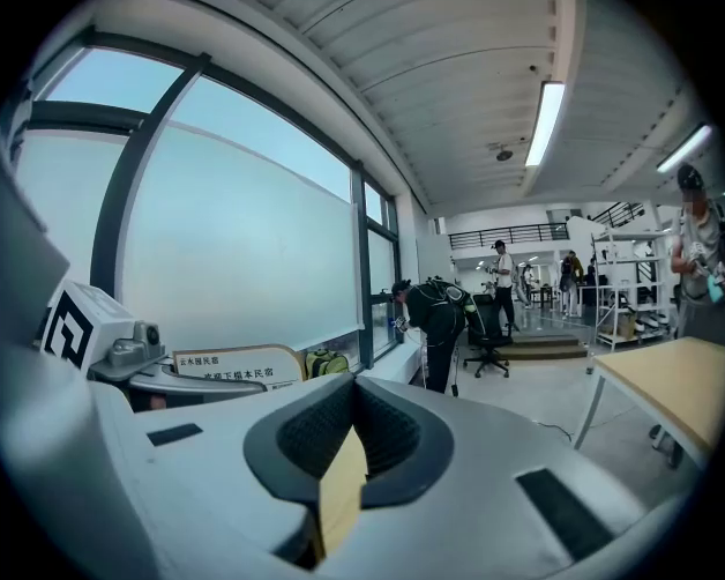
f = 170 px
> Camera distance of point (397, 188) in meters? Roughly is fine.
Approx. 2.3 meters.
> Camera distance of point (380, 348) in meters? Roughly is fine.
Approx. 2.1 meters.
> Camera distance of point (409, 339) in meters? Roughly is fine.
Approx. 2.4 meters.
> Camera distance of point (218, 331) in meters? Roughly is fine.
Approx. 0.7 meters.
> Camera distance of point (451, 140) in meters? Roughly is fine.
Approx. 1.6 meters.
